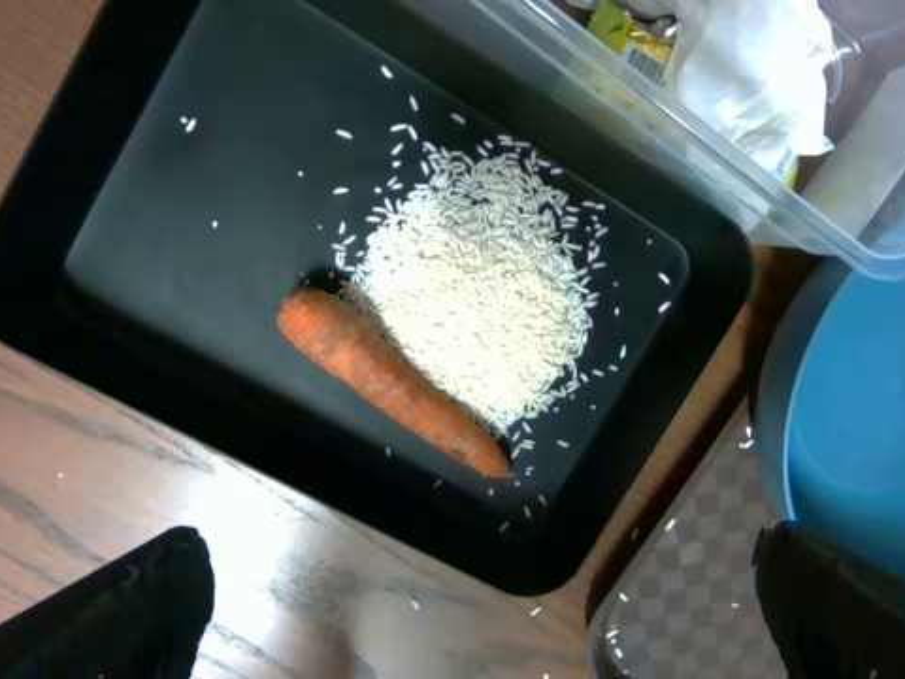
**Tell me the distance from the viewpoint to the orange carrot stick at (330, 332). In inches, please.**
Roughly 9.9 inches

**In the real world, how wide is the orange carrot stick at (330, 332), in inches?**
Roughly 0.9 inches

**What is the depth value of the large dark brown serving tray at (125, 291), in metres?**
Roughly 0.268 metres

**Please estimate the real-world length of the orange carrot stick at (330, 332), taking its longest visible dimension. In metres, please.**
Roughly 0.129 metres

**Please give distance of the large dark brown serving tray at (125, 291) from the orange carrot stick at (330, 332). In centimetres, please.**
Roughly 9.8 centimetres

